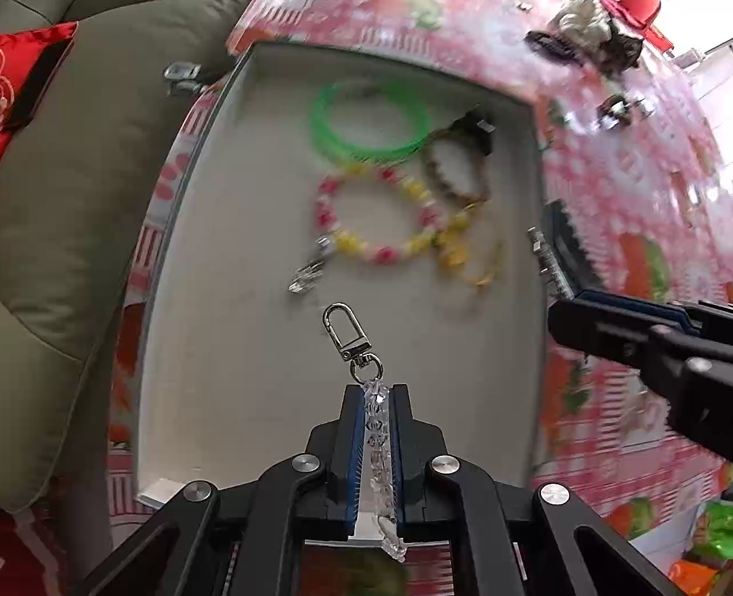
In the real scene, the spot at (462, 258) and the spot at (294, 265) are separated by 4 inches, point to point.
The estimated distance from the spot at (658, 289) to the spot at (209, 463) is 15 inches.
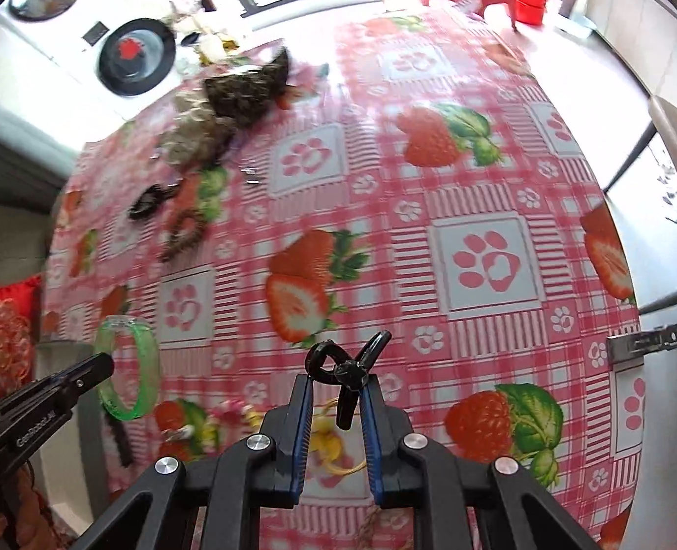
In the real scene, the spot at (504, 420) and the spot at (241, 191) are separated by 11 inches, point to point.
The estimated distance from the spot at (549, 406) to the spot at (216, 278) is 11 inches.
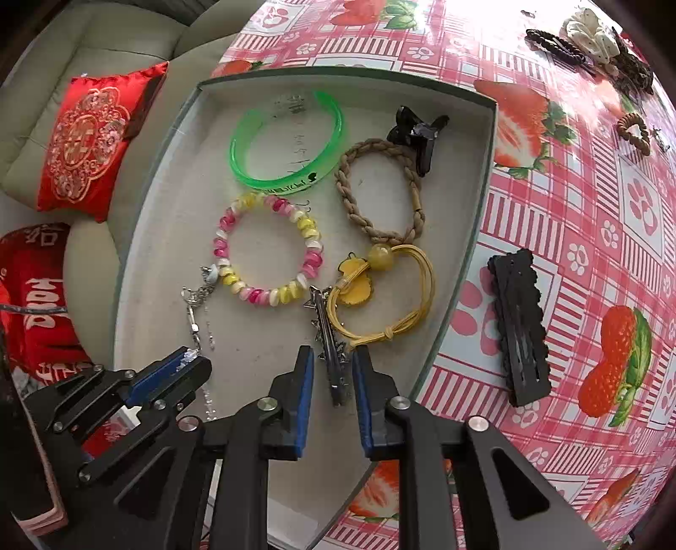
In the real scene, the spot at (183, 159) and the spot at (341, 348) are separated by 7 inches, point to point.
The estimated distance from the spot at (427, 402) to the spot at (513, 149) is 6 inches.
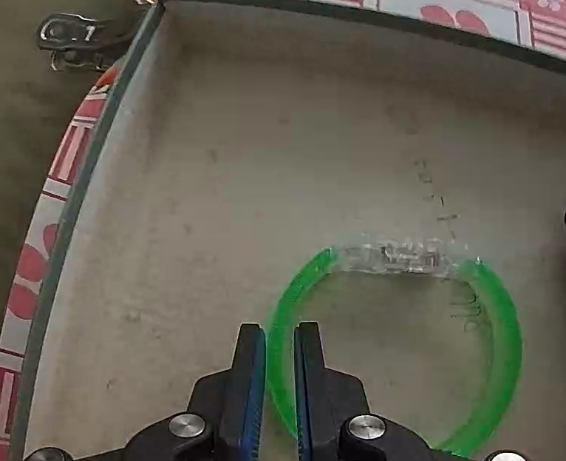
In the real scene, the spot at (151, 391) and the spot at (284, 212) are separated by 3 inches, point to point.
The estimated distance from the spot at (244, 194) to the spot at (305, 66) is 2 inches.
